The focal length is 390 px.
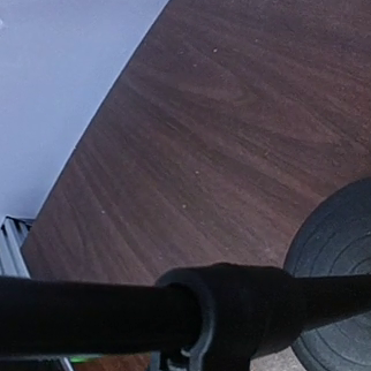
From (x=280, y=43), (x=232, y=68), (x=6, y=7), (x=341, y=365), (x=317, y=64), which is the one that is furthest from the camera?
(x=6, y=7)

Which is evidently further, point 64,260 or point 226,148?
point 64,260

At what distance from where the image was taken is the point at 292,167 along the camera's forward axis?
23.5 centimetres

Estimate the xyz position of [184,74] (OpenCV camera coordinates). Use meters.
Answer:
(-0.001, -0.096, 0.329)

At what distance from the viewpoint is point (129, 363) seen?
0.274m

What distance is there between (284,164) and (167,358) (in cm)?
18.5

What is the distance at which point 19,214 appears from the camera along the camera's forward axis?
49.3cm

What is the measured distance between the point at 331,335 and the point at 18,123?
399 millimetres

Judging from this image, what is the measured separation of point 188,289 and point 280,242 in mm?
161

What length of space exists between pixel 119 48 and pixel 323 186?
0.323m

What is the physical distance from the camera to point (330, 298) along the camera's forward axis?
0.367ft

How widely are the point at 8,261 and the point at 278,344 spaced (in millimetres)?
438

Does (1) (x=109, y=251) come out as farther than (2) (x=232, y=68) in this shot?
Yes

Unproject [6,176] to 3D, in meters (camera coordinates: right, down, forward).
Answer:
(-0.224, -0.011, 0.454)

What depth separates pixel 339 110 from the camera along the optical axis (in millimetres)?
224

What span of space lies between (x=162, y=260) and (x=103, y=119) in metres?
0.180

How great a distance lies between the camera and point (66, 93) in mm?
442

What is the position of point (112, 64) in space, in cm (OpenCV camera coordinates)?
(-8.9, -14.5, 45.3)

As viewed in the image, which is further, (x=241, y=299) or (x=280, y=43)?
(x=280, y=43)

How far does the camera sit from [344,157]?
21.4 centimetres

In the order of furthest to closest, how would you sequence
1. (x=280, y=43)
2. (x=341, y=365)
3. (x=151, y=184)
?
1. (x=151, y=184)
2. (x=280, y=43)
3. (x=341, y=365)

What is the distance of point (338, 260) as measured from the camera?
0.182 meters

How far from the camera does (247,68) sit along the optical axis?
28.3cm
